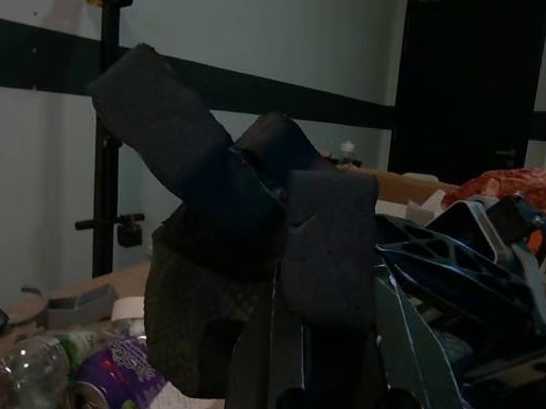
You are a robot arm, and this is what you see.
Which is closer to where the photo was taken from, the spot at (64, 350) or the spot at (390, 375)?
spot at (390, 375)
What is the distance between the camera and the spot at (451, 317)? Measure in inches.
5.1
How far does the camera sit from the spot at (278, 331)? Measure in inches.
2.9
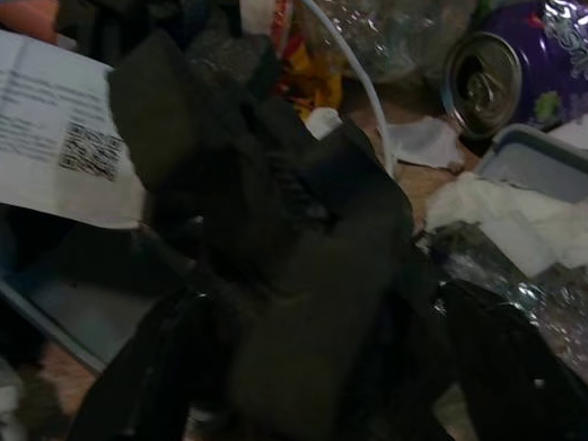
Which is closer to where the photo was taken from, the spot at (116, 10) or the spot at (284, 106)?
spot at (284, 106)
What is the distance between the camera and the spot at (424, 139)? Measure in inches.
9.5
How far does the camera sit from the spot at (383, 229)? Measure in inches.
4.0
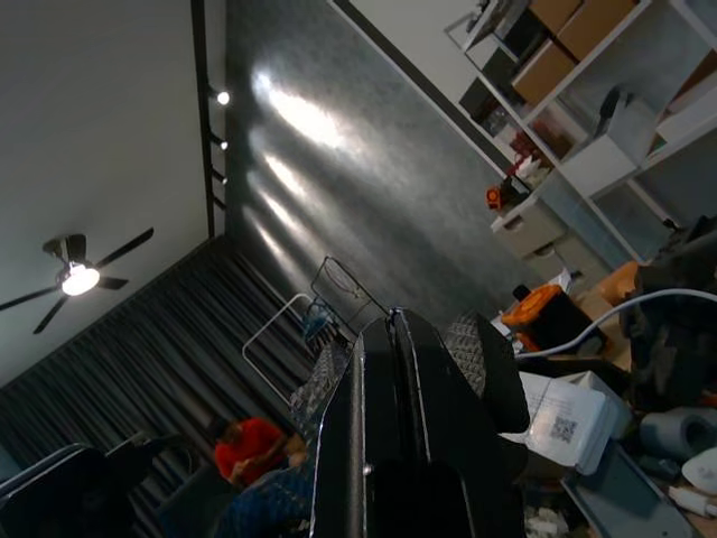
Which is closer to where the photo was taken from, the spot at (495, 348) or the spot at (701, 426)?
spot at (495, 348)
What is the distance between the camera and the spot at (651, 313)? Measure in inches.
11.9
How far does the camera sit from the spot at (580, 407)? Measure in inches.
11.7
